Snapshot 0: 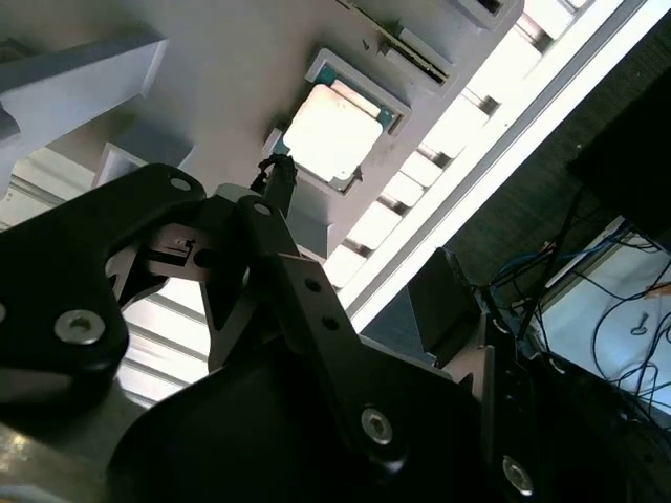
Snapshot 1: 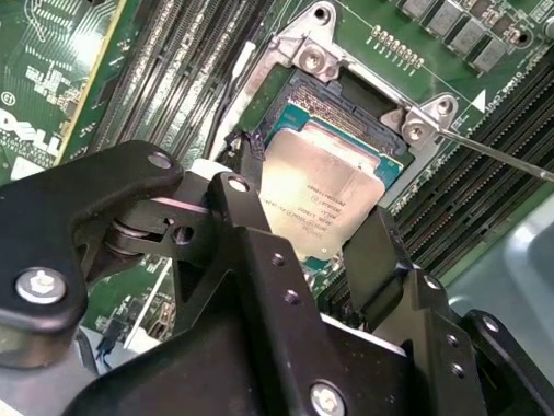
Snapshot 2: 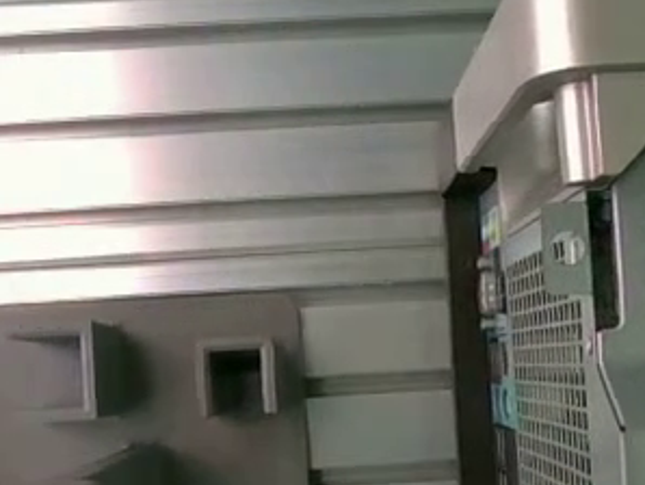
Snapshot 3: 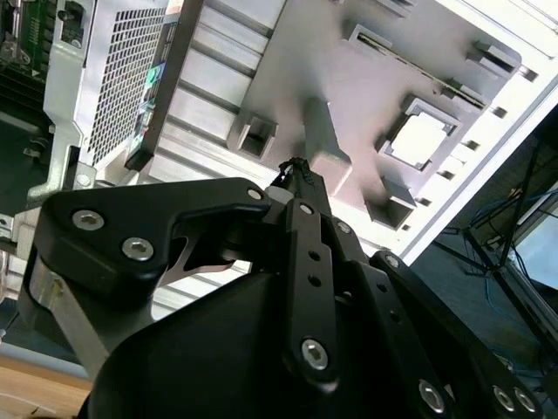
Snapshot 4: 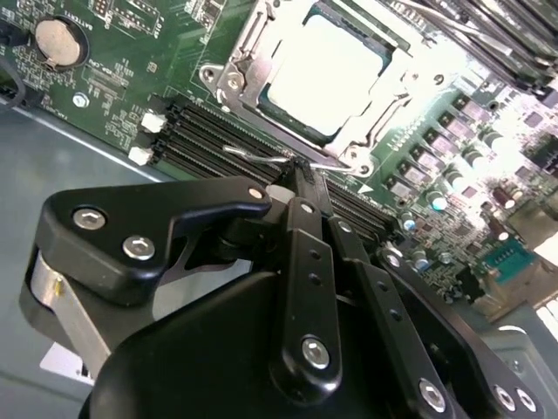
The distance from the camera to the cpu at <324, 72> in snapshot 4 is 15.8 cm.
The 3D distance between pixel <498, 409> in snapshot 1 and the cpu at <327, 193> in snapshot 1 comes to 7.9 cm.
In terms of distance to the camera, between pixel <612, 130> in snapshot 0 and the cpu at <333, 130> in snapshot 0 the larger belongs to pixel <612, 130> in snapshot 0.
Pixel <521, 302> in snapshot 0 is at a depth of 132.5 cm.
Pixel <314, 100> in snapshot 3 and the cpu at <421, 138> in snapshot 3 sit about 11.2 cm from each other.
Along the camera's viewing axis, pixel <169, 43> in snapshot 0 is 21.0 cm out.
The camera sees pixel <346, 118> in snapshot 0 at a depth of 21.5 cm.
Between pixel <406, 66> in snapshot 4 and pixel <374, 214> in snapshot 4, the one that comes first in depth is pixel <406, 66> in snapshot 4.
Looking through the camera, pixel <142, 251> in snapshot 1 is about 10.2 cm away.
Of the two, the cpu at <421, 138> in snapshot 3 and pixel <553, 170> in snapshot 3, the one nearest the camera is the cpu at <421, 138> in snapshot 3.
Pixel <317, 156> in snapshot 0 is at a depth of 22.7 cm.
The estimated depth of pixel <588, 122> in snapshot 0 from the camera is 107.5 cm.
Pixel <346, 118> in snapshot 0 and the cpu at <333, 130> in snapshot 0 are 0.9 cm apart.
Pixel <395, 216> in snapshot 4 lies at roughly 20.6 cm from the camera.
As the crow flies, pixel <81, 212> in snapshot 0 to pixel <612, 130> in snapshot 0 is 129.6 cm.
